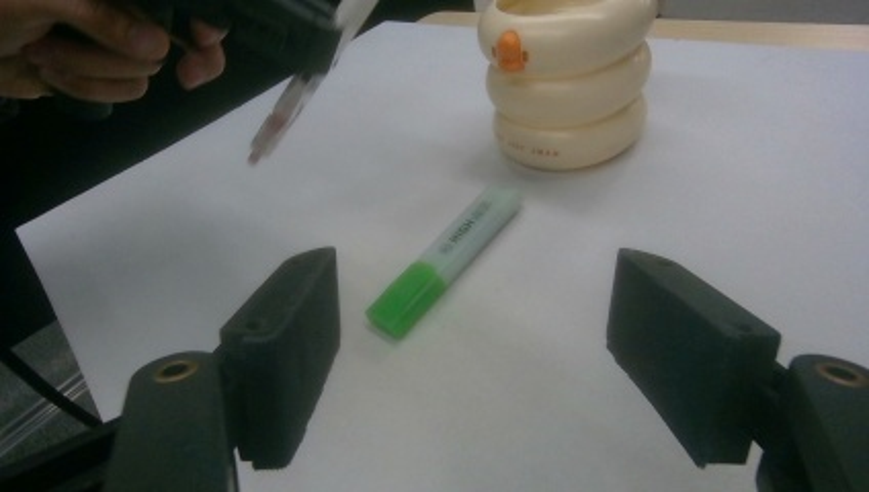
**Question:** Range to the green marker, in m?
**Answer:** 0.235 metres

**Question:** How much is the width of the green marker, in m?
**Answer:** 0.022 metres

